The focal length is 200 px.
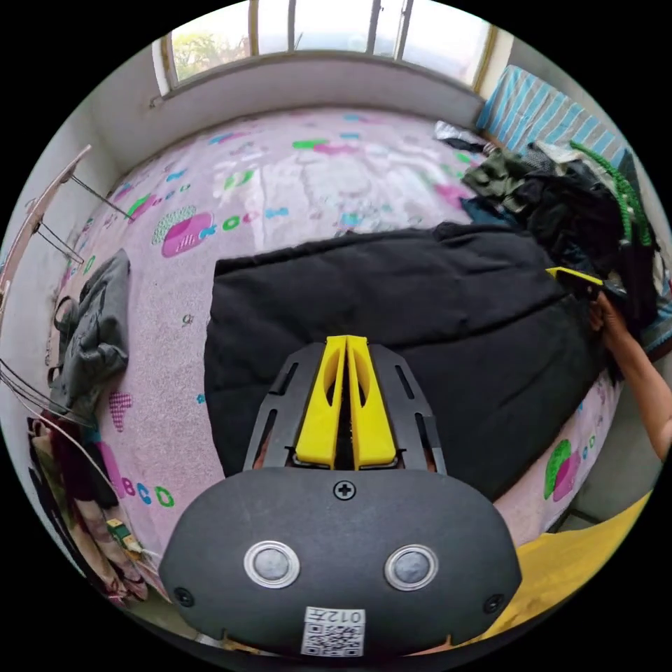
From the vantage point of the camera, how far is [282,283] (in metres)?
0.240

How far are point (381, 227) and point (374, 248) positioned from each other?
16.8 centimetres

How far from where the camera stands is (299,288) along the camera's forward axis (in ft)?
0.776

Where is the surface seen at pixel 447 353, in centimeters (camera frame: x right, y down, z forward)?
(12.4, 1.3, 20.4)

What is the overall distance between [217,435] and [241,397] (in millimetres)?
53

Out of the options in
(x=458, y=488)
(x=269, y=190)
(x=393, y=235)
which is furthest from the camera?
(x=269, y=190)

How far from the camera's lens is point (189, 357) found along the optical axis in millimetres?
288

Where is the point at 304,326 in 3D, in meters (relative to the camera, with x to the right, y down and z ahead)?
(-0.039, -0.017, 0.216)

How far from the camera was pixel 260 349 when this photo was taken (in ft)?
0.670

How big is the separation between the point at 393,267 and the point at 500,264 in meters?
0.209

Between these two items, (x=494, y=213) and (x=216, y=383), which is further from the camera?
(x=494, y=213)

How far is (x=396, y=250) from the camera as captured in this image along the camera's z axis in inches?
10.58

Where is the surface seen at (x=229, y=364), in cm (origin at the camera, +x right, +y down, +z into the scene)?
(-12.1, 2.5, 19.8)

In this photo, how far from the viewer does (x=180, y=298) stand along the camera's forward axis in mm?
320

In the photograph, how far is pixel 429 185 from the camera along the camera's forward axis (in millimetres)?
463

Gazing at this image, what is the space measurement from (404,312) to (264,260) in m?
0.206

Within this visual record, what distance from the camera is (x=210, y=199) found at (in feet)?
1.358

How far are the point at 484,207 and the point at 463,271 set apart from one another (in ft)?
1.503

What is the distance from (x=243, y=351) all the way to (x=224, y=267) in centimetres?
15.2

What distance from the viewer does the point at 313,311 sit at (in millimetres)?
223

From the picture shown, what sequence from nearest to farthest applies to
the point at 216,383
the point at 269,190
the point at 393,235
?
the point at 216,383 → the point at 393,235 → the point at 269,190

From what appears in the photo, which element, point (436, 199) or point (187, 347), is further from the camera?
point (436, 199)
